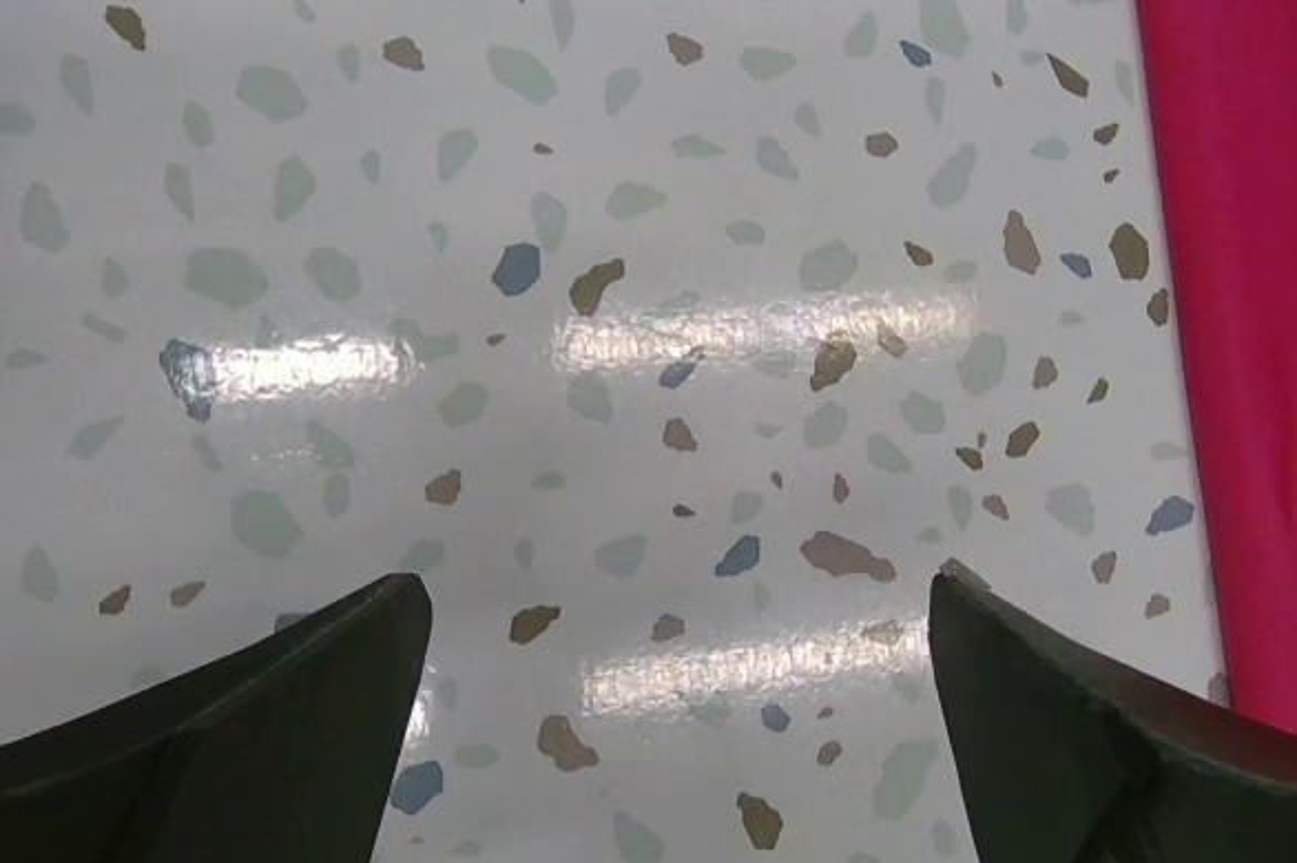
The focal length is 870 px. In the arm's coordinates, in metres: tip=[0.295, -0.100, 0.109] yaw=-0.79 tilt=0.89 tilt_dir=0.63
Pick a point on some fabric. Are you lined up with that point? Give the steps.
Fabric: pixel (1275, 12)
Spot straight below the gripper: (623, 545)
Error right in the picture: about 0.220 m
Error up in the picture: about 0.178 m
Picture right, in the arm's axes = (cos(yaw), sin(yaw)) = (cos(-0.79), sin(-0.79)) = (0.704, -0.710)
Picture up, in the arm's axes = (-sin(yaw), cos(yaw)) = (0.710, 0.704)
Move = error right * picture right + error up * picture up = 0.220 * (0.704, -0.710) + 0.178 * (0.710, 0.704) = (0.281, -0.031) m
Goal = tip + move = (0.295, -0.100) + (0.281, -0.031) = (0.576, -0.131) m
Distance to move = sqrt(0.281^2 + (-0.031)^2) = 0.283 m
Lined up (within 0.02 m)? 0.283 >= 0.02, so no
